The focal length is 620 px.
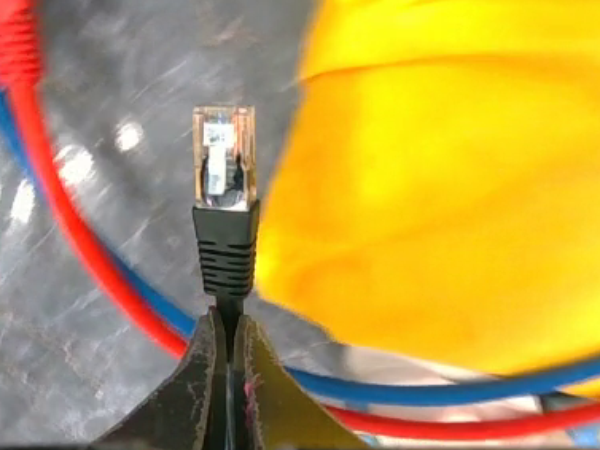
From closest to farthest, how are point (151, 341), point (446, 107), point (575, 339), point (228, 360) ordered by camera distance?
point (228, 360)
point (446, 107)
point (575, 339)
point (151, 341)

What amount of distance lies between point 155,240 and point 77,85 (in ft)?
0.174

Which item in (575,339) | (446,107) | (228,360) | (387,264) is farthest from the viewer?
(575,339)

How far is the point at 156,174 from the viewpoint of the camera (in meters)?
0.188

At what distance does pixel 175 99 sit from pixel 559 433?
0.158m

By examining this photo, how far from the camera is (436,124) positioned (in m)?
0.141

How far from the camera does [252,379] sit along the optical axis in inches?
4.00

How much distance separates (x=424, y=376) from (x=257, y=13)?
116mm

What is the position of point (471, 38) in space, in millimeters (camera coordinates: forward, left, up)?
(130, -34, 38)

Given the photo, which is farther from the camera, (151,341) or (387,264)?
(151,341)

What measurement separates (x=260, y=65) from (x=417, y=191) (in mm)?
63

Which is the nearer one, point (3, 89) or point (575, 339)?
point (3, 89)

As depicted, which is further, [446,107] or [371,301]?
[371,301]

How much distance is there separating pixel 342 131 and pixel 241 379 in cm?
7.3

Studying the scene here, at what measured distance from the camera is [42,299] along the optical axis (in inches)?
7.78

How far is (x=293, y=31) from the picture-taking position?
0.179 meters

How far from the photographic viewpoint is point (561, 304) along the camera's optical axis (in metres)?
0.174

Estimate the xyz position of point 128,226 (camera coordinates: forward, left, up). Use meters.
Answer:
(0.193, 0.054, 0.000)

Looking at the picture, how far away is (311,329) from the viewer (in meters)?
0.215

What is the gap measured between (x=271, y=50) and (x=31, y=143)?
0.073 meters

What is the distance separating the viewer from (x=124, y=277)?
0.169 m

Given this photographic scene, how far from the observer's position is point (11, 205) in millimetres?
185

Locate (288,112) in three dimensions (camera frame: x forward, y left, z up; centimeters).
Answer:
(18.7, 0.4, 3.3)
